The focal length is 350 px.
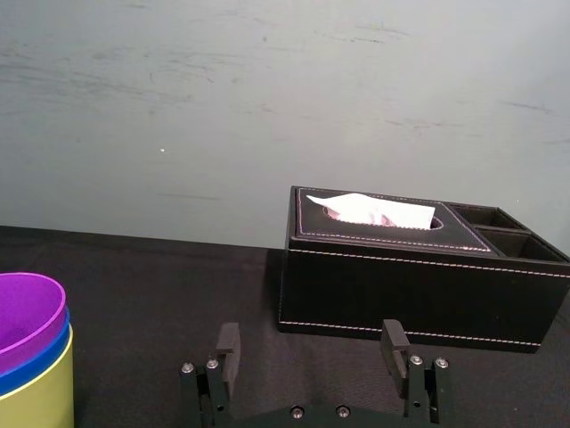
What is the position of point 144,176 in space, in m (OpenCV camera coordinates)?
(-0.278, -0.084, 0.675)

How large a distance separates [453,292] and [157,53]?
577 mm

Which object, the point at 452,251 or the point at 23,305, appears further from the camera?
the point at 452,251

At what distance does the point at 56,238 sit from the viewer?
0.412 m

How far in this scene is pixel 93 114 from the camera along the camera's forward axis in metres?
0.630

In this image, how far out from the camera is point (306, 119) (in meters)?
0.625

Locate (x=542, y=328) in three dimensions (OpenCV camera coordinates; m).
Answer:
(0.224, 0.096, 0.306)

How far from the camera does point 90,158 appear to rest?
66.3cm

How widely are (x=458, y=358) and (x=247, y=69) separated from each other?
1.715ft

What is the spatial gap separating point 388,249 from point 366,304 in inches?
2.19

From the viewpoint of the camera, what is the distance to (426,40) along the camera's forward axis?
1.868 feet

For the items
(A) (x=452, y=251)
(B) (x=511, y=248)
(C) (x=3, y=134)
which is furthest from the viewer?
(C) (x=3, y=134)

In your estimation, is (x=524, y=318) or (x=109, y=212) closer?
(x=524, y=318)

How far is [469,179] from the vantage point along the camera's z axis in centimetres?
66.6

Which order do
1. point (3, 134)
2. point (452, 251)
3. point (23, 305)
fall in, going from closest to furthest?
1. point (23, 305)
2. point (452, 251)
3. point (3, 134)

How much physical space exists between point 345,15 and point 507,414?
0.562 m

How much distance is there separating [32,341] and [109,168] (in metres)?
0.594

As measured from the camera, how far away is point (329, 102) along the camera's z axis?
0.612m

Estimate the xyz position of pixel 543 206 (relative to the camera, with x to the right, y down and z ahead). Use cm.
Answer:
(50.4, -2.6, 68.7)

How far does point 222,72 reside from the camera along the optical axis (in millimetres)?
597

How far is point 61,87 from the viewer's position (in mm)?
612

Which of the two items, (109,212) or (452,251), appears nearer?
(452,251)

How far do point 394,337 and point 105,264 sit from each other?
328 mm
